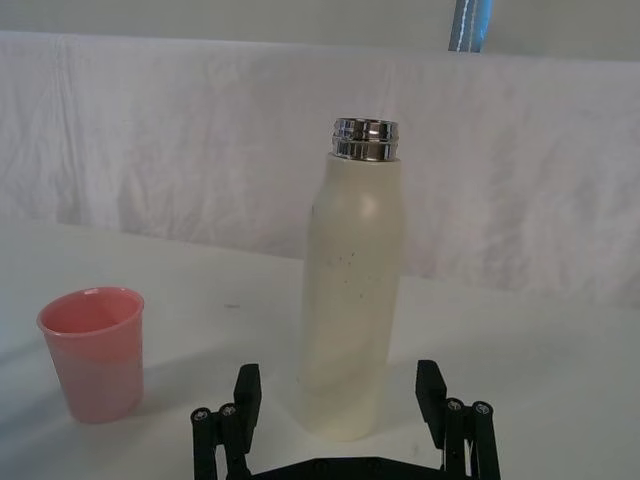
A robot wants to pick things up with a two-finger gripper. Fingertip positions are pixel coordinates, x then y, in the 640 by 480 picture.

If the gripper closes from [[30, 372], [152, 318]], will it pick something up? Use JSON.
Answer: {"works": true}

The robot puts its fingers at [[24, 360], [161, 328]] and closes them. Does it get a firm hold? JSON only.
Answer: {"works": true}

